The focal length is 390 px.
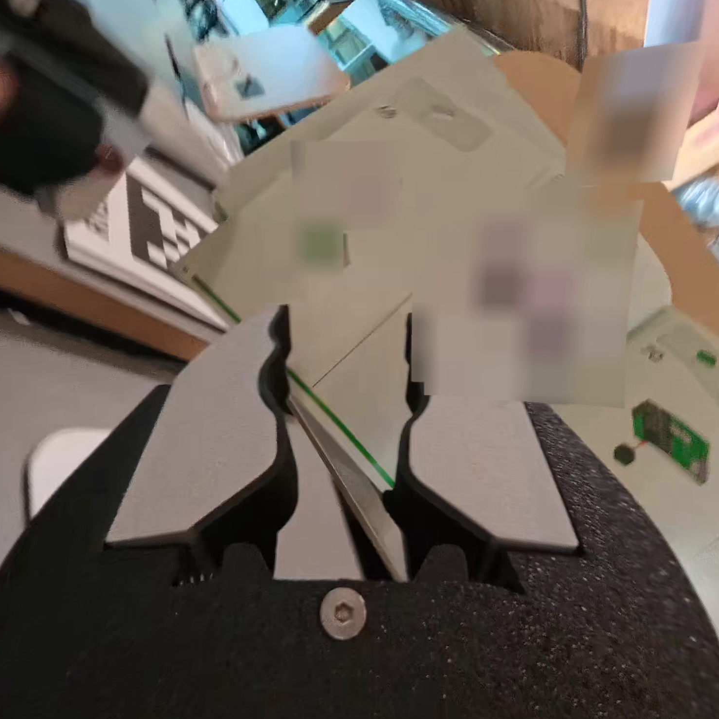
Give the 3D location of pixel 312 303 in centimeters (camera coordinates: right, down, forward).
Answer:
(-2.3, -2.8, 18.5)

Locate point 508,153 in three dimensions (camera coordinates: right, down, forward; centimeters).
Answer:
(7.8, -11.0, 20.4)

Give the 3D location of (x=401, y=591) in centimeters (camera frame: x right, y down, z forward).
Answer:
(0.5, 3.0, 5.3)

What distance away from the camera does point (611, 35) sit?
3434mm

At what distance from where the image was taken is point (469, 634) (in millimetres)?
50

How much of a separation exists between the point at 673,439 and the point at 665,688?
0.180 metres

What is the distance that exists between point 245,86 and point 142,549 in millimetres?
756

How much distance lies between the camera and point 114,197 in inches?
13.75

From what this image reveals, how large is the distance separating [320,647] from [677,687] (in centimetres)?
4.3

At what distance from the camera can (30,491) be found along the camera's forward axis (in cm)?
21.6

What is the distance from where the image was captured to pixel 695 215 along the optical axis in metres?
2.643

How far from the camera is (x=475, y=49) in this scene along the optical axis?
21.2cm

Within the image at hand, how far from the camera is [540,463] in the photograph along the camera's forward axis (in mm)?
76

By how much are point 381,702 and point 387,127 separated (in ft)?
0.758

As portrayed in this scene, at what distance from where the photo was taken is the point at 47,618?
0.052m

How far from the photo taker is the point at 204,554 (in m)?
0.064
